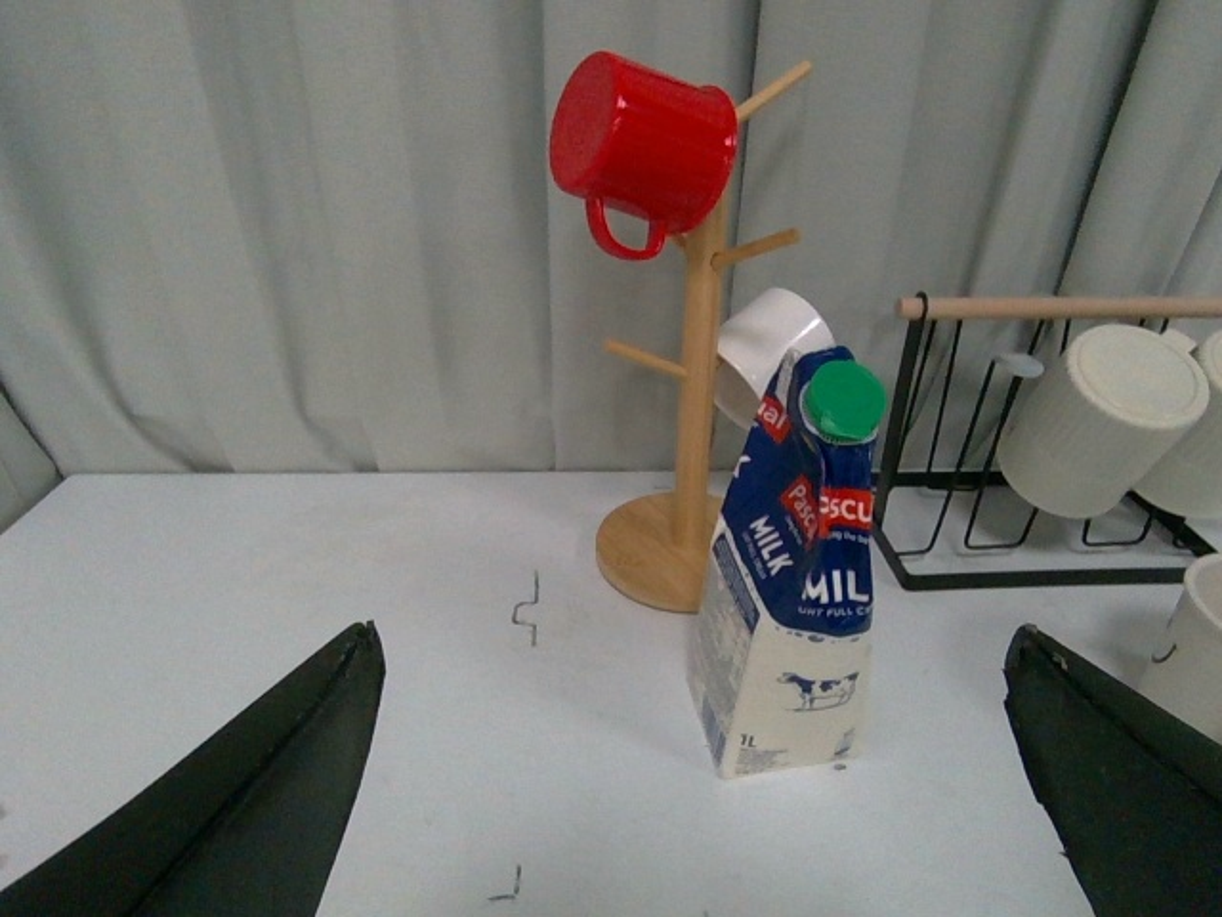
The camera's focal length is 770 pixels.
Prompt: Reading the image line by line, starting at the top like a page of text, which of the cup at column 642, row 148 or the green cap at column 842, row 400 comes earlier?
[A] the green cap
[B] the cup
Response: B

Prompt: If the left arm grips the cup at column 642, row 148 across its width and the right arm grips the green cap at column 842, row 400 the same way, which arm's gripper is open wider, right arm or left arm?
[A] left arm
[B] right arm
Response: A

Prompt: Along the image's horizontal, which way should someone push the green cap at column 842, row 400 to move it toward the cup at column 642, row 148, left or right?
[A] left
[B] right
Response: A

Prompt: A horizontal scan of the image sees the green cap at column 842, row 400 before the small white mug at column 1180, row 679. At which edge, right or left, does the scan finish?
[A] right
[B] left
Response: A

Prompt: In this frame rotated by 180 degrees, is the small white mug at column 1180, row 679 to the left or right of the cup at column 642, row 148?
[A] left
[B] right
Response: A

